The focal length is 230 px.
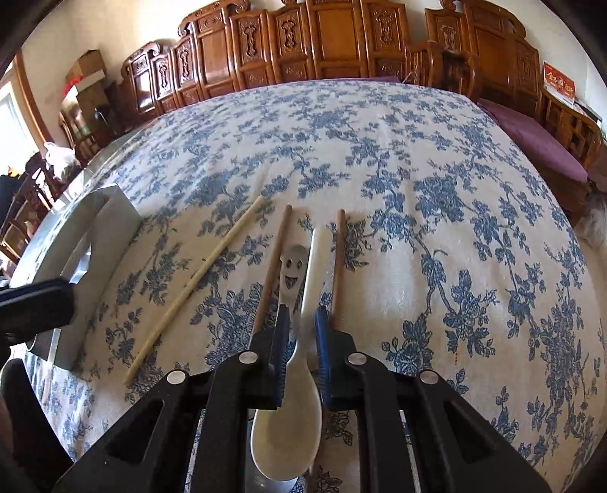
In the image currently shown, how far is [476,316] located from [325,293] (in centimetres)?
10.0

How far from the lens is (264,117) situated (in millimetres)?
344

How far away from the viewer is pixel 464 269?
13.3 cm

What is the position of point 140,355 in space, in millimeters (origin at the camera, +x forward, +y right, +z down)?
(129, -118, 73)

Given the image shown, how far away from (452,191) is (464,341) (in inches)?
5.42

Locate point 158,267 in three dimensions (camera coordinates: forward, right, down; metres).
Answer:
(0.178, -0.127, 0.010)

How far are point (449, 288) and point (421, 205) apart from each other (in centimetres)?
7.7

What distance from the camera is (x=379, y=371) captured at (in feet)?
0.231

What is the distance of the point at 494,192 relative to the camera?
0.170 metres

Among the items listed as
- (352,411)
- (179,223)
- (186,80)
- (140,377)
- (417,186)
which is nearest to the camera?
(352,411)

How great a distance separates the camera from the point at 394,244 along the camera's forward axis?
0.154 meters

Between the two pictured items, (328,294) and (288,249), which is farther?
(288,249)

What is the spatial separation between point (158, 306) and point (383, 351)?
0.161 m

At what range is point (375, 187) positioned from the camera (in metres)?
0.193

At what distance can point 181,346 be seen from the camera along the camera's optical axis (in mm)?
132

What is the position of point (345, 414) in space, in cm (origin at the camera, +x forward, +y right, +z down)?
(9.8, 2.2, 8.1)

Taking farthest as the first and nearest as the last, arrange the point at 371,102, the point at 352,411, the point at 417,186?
the point at 371,102 > the point at 417,186 > the point at 352,411

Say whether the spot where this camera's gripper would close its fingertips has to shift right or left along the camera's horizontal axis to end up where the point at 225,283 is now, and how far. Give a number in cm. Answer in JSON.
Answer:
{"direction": "left", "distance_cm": 5.5}

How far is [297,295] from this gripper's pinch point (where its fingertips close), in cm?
1.9

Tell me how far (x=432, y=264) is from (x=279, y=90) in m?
0.548

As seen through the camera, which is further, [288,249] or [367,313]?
[288,249]

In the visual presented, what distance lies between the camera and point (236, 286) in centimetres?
15.4

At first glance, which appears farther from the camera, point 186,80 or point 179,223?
point 186,80

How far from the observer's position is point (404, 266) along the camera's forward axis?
0.143 meters

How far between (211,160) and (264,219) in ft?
0.516

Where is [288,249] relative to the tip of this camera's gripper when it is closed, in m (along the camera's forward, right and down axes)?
(0.037, -0.011, -0.041)

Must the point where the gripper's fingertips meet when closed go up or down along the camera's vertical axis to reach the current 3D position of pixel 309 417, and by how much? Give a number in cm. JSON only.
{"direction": "down", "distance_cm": 4.3}
